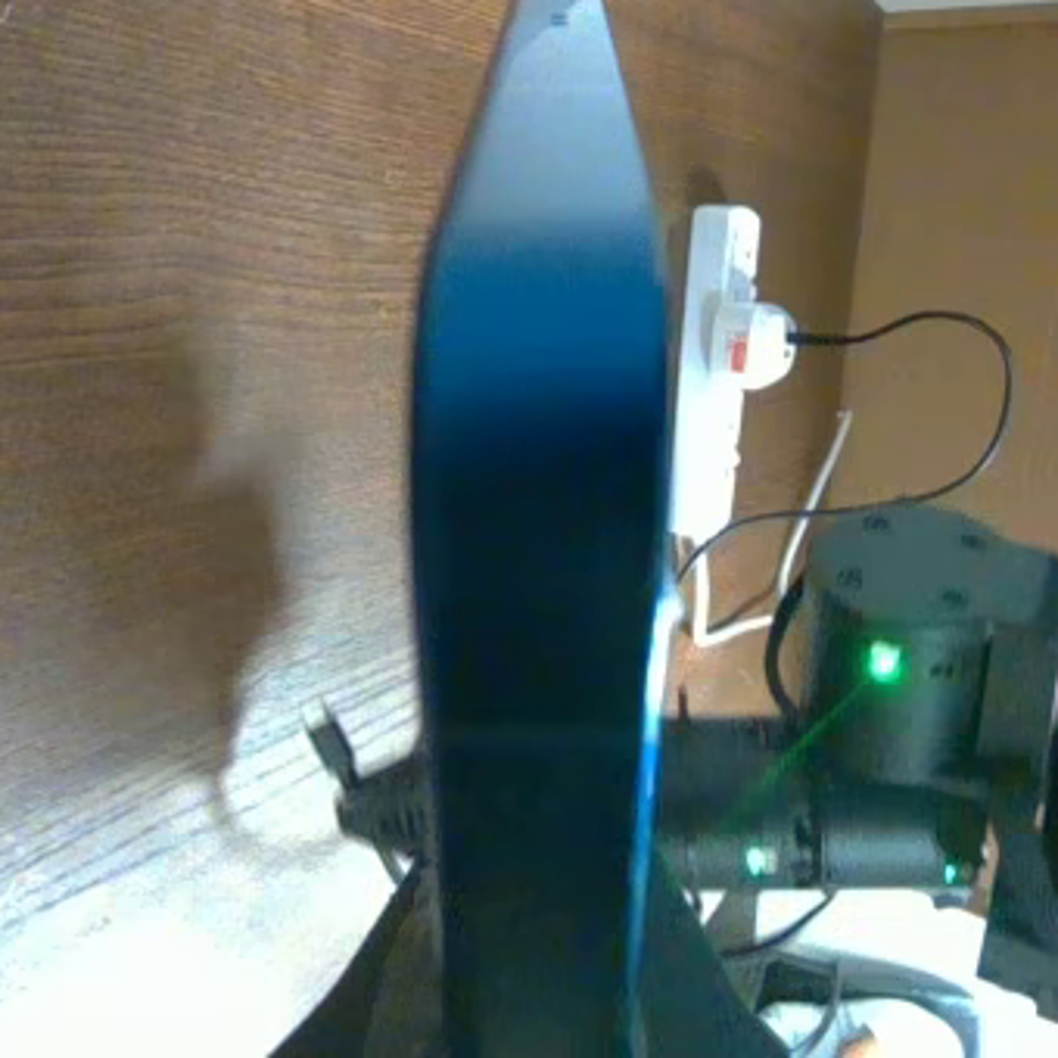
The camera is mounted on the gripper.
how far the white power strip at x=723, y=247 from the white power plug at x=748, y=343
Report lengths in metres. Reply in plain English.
Going straight from the white power strip at x=723, y=247 to the white power plug at x=748, y=343 covers 0.062 m.

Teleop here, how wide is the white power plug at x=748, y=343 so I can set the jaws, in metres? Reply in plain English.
A grasp on the white power plug at x=748, y=343 requires a jaw opening of about 0.047 m.

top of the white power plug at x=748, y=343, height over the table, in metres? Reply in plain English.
Measured up from the table, the highest point of the white power plug at x=748, y=343 is at 0.057 m.

